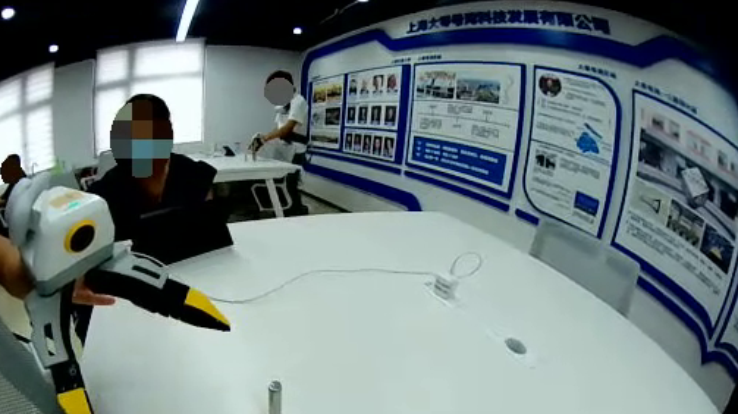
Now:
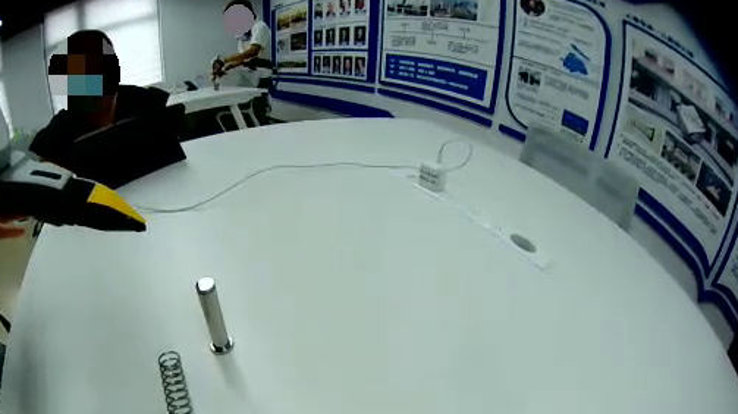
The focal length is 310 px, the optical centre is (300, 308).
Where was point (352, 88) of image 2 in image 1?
[380, 168]
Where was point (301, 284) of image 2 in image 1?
[336, 382]
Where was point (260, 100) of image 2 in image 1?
[293, 176]
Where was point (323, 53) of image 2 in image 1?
[355, 131]
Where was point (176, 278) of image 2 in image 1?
[238, 366]
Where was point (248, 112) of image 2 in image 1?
[282, 186]
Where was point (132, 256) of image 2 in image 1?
[197, 339]
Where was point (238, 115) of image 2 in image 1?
[272, 188]
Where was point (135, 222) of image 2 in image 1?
[222, 324]
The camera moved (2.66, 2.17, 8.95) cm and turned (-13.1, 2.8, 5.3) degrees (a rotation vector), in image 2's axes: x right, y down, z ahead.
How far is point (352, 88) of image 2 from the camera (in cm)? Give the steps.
In image 1: (380, 168)
Lens distortion: too large to triangulate
Depth ≈ 254.5 cm
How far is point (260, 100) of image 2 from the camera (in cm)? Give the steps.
In image 1: (293, 176)
Lens distortion: too large to triangulate
Depth ≈ 224.3 cm
